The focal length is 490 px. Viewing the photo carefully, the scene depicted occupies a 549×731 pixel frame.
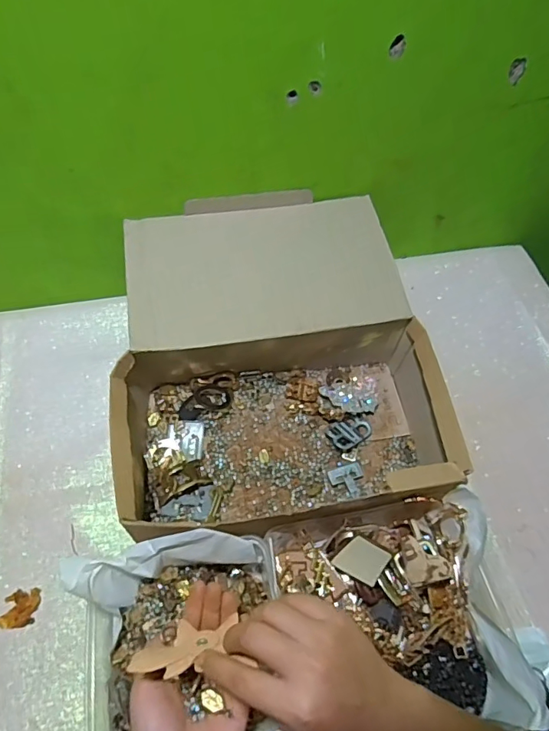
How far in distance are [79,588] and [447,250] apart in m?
0.65

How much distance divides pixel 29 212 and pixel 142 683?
1.589 feet

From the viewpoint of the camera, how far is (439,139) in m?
0.62

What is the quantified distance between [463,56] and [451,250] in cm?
27.1

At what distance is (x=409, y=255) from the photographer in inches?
29.14

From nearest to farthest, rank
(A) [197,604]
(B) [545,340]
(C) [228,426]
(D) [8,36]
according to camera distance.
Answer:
(A) [197,604] < (D) [8,36] < (C) [228,426] < (B) [545,340]

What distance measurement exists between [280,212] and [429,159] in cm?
21.2

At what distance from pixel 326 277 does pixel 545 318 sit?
32.8 centimetres

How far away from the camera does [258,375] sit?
0.62 meters

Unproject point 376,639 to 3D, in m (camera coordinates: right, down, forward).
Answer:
(0.094, 0.251, 0.448)

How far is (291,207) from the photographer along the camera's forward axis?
2.045 ft

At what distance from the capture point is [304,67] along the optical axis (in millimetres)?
494

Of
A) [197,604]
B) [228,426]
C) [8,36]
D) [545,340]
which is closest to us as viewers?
[197,604]

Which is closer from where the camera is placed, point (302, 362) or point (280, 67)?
point (280, 67)

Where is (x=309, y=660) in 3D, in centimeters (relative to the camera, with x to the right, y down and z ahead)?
(2.1, 17.5, 29.0)

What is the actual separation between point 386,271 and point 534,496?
1.015 ft

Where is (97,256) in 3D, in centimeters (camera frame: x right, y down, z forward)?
(-21.9, -13.6, 60.7)

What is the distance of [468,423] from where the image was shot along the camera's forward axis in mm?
611

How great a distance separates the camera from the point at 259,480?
1.810 feet

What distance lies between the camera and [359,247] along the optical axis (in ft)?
1.95

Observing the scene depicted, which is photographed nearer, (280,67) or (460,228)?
(280,67)

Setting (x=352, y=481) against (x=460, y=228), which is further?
(x=460, y=228)

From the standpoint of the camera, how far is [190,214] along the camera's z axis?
0.61m
